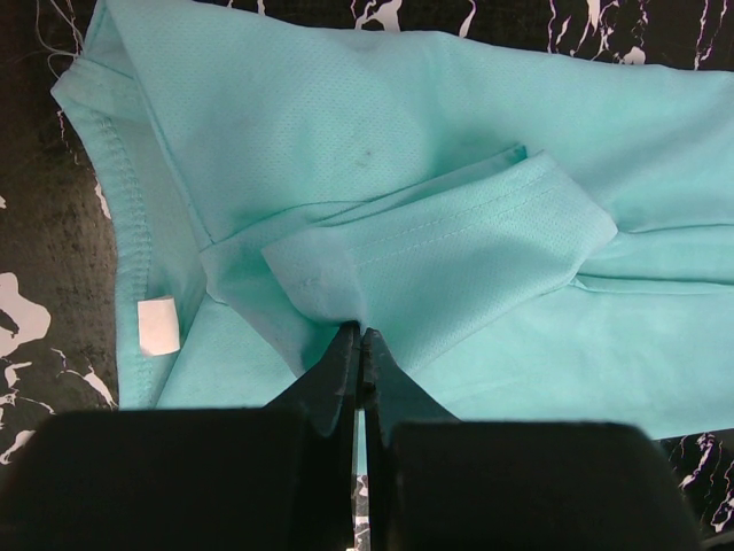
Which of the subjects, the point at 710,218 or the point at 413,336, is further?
the point at 710,218

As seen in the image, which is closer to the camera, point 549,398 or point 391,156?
point 391,156

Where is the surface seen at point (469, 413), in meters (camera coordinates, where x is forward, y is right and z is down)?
(0.263, 0.059, 0.079)

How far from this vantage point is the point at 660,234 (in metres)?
0.254

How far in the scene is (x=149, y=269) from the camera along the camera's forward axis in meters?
0.179

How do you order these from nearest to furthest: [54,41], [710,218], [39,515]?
[39,515]
[54,41]
[710,218]

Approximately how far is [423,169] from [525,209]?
0.155ft

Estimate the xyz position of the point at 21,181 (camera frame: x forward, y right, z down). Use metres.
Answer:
(0.163, -0.128, -0.036)

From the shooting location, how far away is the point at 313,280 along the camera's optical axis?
0.525 ft

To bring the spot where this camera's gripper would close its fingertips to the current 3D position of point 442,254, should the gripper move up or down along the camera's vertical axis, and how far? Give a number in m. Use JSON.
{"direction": "up", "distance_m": 0.030}

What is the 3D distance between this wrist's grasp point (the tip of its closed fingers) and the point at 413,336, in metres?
0.036

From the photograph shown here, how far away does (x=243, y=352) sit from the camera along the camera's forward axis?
0.673 feet

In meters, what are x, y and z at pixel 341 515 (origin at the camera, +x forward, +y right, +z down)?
(0.069, -0.004, 0.037)

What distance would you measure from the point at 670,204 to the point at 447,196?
15.1 cm

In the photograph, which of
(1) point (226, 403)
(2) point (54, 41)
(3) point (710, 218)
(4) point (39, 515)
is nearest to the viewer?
(4) point (39, 515)

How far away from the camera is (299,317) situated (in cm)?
16.1

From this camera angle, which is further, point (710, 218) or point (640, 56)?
point (710, 218)

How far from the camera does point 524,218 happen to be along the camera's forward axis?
0.628 ft

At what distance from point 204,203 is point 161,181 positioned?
0.021m

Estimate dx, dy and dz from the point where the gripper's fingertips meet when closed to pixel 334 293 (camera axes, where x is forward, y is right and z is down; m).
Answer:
(0.009, -0.010, -0.015)

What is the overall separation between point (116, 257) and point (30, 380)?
0.216ft

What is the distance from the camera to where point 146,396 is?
0.195m

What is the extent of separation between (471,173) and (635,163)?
0.102 metres

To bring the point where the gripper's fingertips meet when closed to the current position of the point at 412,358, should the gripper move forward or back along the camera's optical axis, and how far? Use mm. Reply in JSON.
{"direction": "forward", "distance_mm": 29}

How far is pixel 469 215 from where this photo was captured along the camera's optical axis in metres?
0.188

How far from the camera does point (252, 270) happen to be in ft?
0.568
